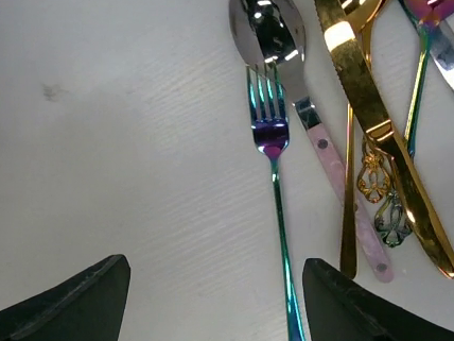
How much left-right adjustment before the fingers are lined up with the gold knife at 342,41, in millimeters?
Best guess: 70 millimeters to the right.
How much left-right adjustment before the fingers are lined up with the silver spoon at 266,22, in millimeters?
Best guess: 26 millimeters to the right.
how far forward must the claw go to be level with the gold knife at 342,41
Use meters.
Around 0.152 meters forward.
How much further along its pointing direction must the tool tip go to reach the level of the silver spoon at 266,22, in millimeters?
About 157 millimeters along the axis.
